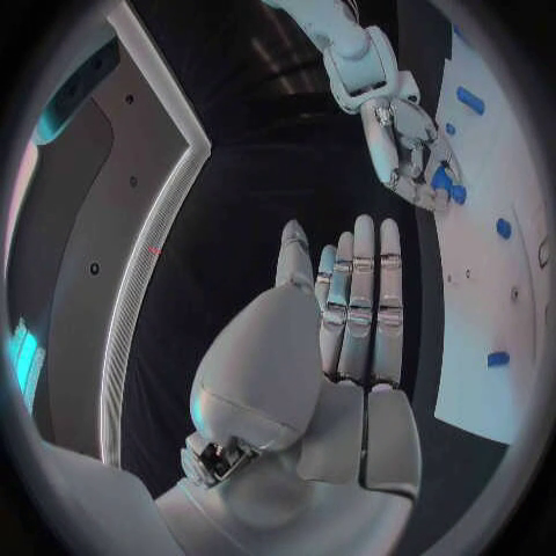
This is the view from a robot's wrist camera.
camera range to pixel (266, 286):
73.2 cm
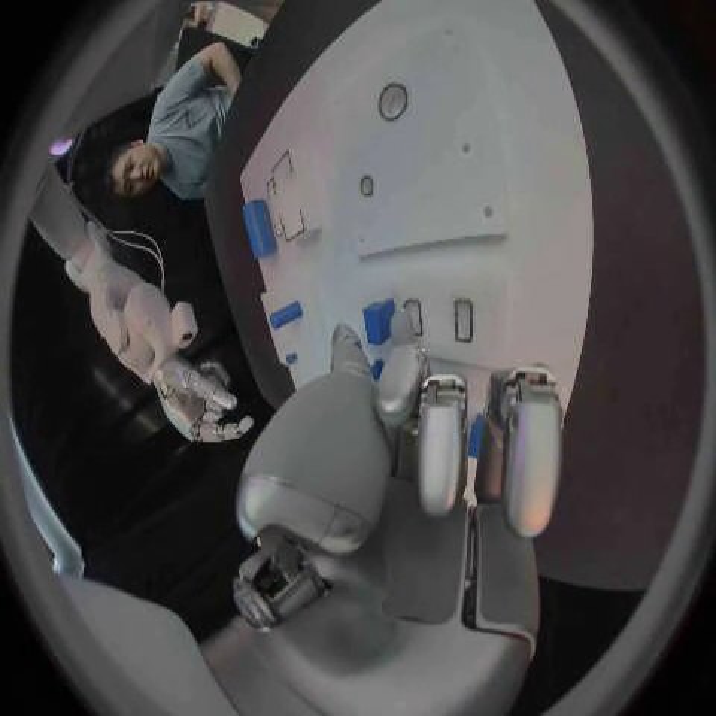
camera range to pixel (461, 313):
11.8 cm
